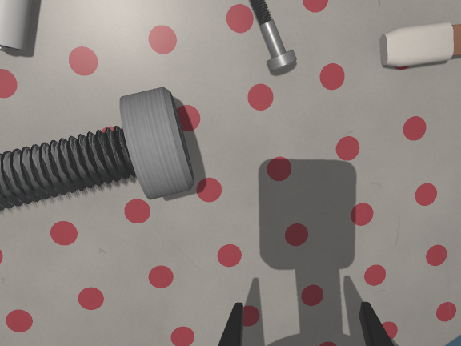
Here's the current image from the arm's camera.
Query: Relative to the gripper, is the bolt at x=106, y=155 on the left? Yes or no?
Result: Yes
Query: How far must the fingertips go to be at the USB stick, in inches? No need to be exact.
Result: 5 inches
Query: Tell me the sideways offset of the spot at x=81, y=94 relative to the end effector. Measure in inches. No need to be exact.
Result: Left: 3 inches
Query: How far in front of the end effector tip, along its axis, is the bolt at x=272, y=38, in inches? No need to be exact.
Result: 3 inches
Query: Quick check: fingertips to the spot at x=81, y=94, along the approach axis, how far, in inches? No need to be exact.
Result: 3 inches
